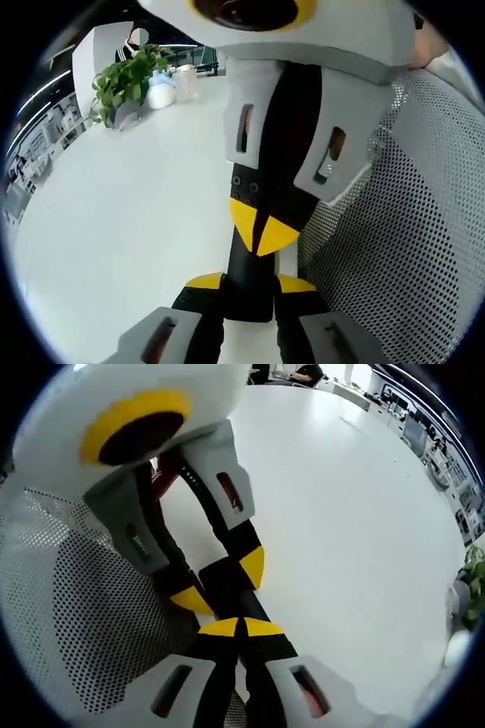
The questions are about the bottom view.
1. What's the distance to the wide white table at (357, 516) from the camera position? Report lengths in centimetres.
About 18.4 cm.
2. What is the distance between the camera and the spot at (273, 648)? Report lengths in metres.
Its depth is about 0.073 m.
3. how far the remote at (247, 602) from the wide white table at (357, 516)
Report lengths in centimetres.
I get 19.3 cm.
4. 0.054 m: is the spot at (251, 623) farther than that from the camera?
yep
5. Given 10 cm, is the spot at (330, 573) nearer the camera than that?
nope
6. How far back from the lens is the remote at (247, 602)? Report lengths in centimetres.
The remote at (247, 602) sits about 14.7 cm away.
